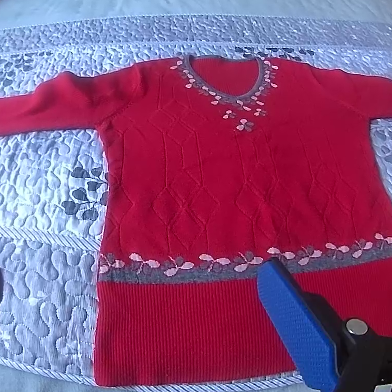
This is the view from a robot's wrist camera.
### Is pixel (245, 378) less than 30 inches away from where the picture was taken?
Yes

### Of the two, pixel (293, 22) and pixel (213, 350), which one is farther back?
Pixel (293, 22)

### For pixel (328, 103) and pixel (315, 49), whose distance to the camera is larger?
Pixel (315, 49)

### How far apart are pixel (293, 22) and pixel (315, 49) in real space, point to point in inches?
Roughly 5.6 inches

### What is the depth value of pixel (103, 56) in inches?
Roughly 24.2 inches

